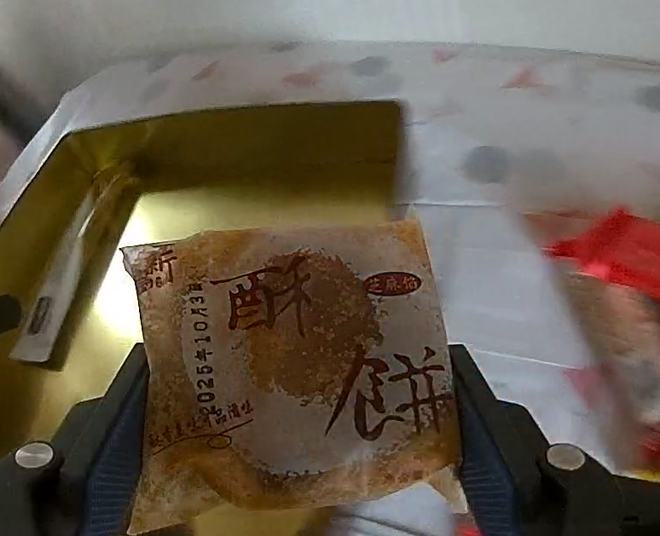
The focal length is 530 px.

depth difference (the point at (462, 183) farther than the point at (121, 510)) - 22.1 cm
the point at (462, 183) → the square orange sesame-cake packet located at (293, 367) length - 22.7 cm
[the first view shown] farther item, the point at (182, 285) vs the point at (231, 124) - the point at (231, 124)
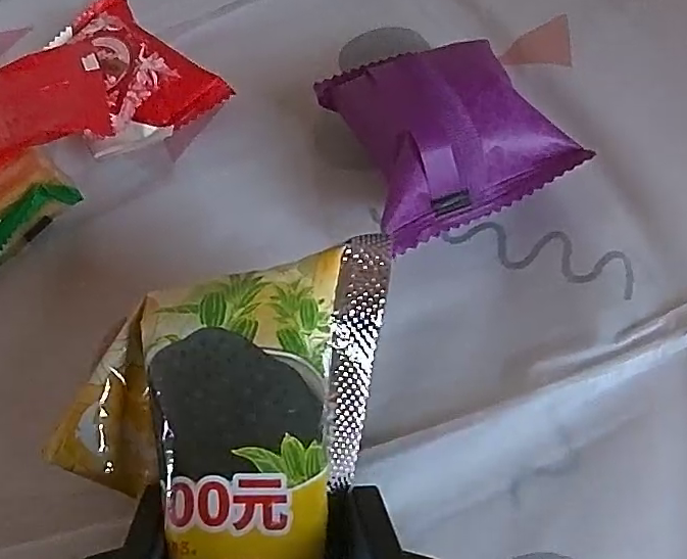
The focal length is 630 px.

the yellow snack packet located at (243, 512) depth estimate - 10.0 cm
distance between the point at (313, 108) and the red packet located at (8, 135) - 9.4 cm
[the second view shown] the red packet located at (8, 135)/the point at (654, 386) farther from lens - the red packet located at (8, 135)
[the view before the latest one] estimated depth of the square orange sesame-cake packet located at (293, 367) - 10.6 cm
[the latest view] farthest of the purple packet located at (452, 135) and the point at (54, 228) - the point at (54, 228)
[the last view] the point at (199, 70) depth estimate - 19.0 cm
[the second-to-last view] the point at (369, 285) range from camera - 11.3 cm
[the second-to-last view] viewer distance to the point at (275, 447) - 10.1 cm
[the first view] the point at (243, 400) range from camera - 10.3 cm
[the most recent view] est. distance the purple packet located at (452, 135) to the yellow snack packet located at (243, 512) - 9.7 cm
